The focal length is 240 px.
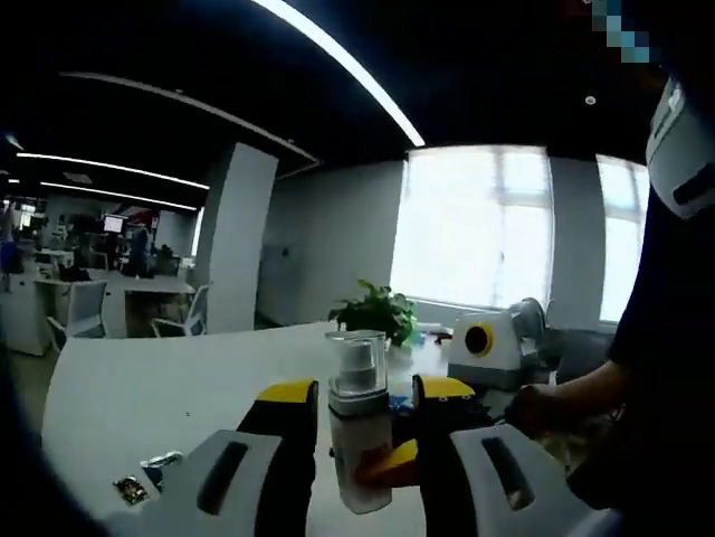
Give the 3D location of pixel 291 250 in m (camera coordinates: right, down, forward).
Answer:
(-1.110, -0.283, 3.575)

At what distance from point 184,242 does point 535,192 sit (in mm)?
7078

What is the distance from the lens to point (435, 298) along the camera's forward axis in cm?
247.8

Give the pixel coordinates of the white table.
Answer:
(145, 392)

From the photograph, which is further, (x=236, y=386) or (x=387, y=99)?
(x=387, y=99)

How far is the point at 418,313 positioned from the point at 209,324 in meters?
2.536

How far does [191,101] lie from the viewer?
1535 mm

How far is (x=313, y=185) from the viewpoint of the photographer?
349.7cm

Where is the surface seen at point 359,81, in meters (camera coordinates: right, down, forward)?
(-0.022, -1.426, 1.389)

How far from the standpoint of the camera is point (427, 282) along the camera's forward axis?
2539 millimetres

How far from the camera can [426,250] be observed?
8.428ft

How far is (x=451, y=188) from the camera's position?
7.991ft

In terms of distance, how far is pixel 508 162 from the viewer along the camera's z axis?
81.20 inches

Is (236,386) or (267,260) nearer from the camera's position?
(236,386)

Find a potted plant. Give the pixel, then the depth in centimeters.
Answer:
[377, 309], 105.5 centimeters

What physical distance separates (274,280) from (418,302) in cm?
240.0

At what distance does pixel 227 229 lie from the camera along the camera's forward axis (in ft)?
8.409

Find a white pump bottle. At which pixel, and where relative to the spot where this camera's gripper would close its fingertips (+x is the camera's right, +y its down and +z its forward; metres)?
(360, 442), offset (0.002, 0.032, -0.035)

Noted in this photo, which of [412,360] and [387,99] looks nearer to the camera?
[412,360]

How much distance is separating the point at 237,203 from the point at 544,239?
3.550 meters
